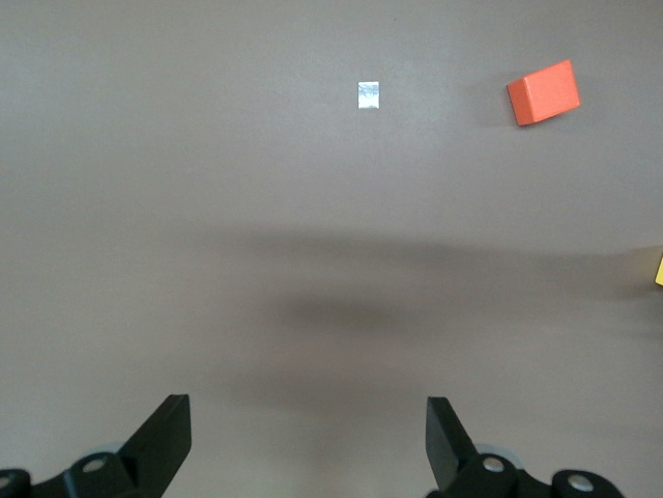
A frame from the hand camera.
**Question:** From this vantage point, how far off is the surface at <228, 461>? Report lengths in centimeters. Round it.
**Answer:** The surface at <228, 461> is at a depth of 61cm.

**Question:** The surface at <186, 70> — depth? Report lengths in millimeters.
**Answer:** From the lens, the surface at <186, 70> is about 473mm away.

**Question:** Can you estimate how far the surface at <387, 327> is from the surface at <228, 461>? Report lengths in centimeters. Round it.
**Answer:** The direct distance between the surface at <228, 461> and the surface at <387, 327> works out to 33cm.

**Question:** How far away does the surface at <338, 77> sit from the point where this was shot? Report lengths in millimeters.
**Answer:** Measured from the camera, the surface at <338, 77> is 466mm away.

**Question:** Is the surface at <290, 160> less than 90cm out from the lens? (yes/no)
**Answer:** Yes

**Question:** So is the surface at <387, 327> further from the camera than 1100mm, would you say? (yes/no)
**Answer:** No

